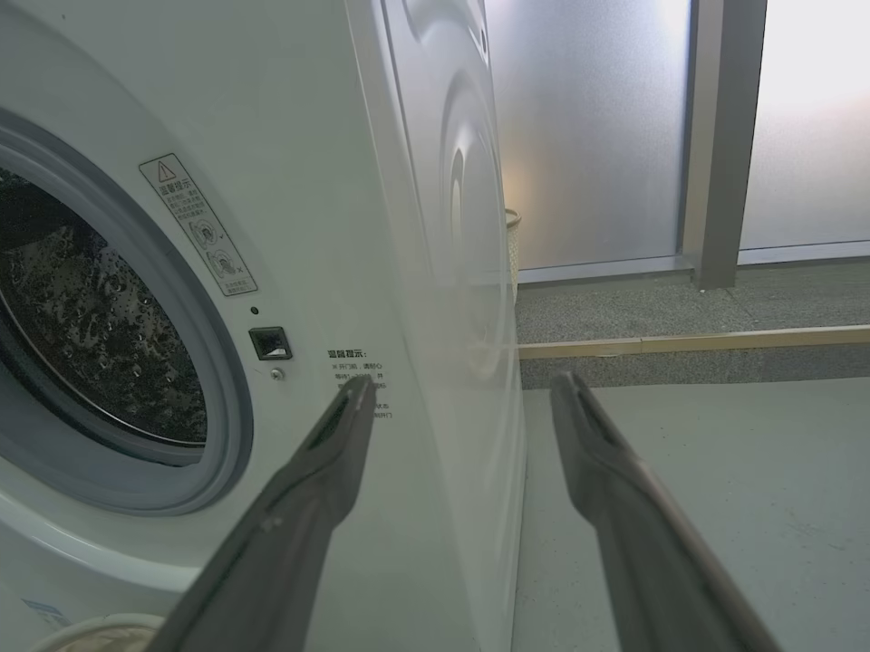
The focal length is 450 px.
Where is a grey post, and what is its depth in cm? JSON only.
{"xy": [715, 135], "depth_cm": 94.0}
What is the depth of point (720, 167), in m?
0.965
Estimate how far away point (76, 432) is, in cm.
44.2
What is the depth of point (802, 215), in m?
1.075
